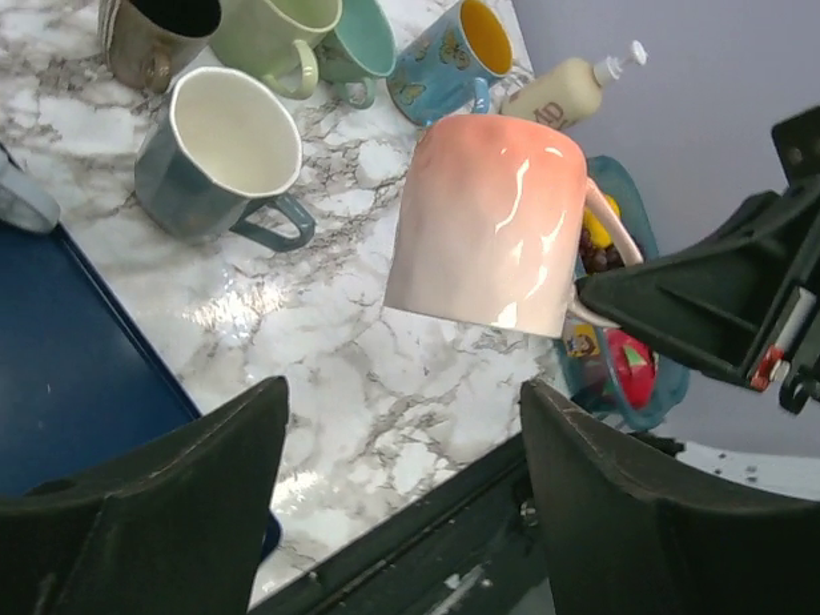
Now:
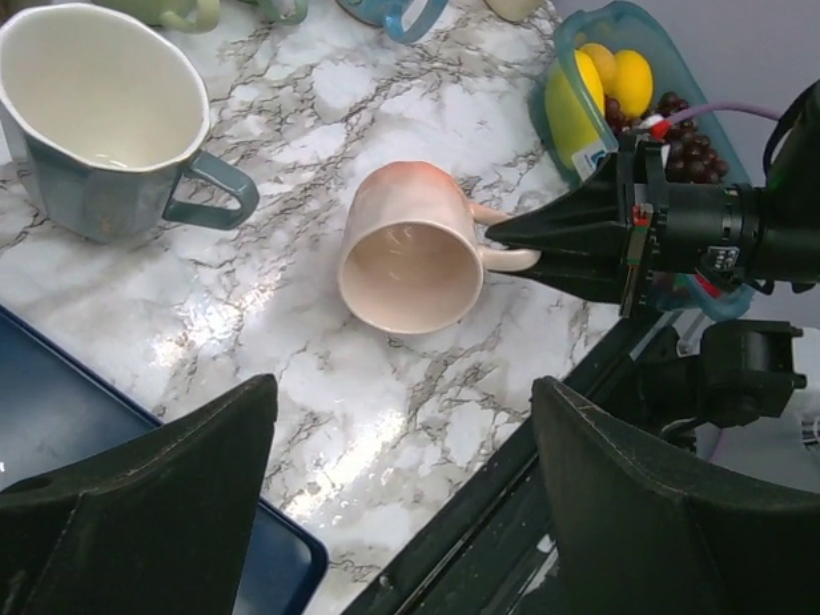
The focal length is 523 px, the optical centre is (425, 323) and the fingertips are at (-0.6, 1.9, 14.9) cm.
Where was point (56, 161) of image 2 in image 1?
[189, 173]
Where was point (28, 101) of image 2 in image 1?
[181, 125]
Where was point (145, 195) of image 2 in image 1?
[235, 211]
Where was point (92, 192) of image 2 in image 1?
[197, 199]
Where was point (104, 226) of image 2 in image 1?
[188, 225]
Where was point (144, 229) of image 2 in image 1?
[208, 233]
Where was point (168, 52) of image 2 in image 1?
[283, 117]
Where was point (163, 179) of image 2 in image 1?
[250, 202]
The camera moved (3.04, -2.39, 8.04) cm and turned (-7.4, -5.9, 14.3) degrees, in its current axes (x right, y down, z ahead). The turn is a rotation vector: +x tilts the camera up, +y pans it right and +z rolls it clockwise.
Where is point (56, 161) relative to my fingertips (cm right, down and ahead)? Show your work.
Match in image 1: (189, 173)
Lens distortion: small
Without the rotation = (189, 173) rotated by (7.4, 5.9, -14.3) degrees = (206, 163)
Disparity in x = 206 - 56 = 150 px
Pixels from centre = 206 - 425 = -219 px
Depth = (focal length * move right - pixels from centre * move ahead) / disparity = (523 * 3.04 - (-219) * 8.04) / 150 = (1589.92 - (-1760.76)) / 150 = 3350.68 / 150 = 22.3 cm
Right of the camera ≈ -16.0 cm
Down from the camera ≈ -7.0 cm
From the fingertips = (right, down, depth) - fingertips = (-16.0, -7.0, 22.3) - (-0.6, 1.9, 14.9) = (-15.4, -8.9, 7.4) cm
If I closed now, would that point be between the fingertips? no
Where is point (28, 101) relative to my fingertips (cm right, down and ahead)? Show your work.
Match in image 1: (181, 125)
Lens distortion: small
Without the rotation = (181, 125) rotated by (7.4, 5.9, -14.3) degrees = (184, 117)
Disparity in x = 184 - 28 = 156 px
Pixels from centre = 184 - 425 = -241 px
Depth = (focal length * move right - pixels from centre * move ahead) / disparity = (523 * 3.04 - (-241) * 8.04) / 156 = (1589.92 - (-1937.64)) / 156 = 3527.56 / 156 = 22.6 cm
Right of the camera ≈ -17.4 cm
Down from the camera ≈ -9.7 cm
From the fingertips = (right, down, depth) - fingertips = (-17.4, -9.7, 22.6) - (-0.6, 1.9, 14.9) = (-16.8, -11.6, 7.7) cm
If I closed now, would that point be between the fingertips? no
